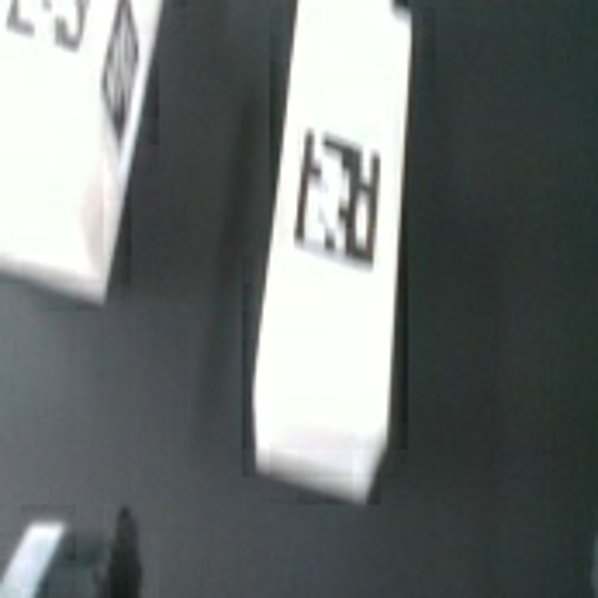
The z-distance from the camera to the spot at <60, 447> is 15 centimeters.
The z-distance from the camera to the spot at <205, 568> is 14 centimeters.
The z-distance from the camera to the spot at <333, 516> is 15 centimeters.
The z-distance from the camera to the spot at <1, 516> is 14 centimeters.
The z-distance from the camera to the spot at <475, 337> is 16 centimeters.
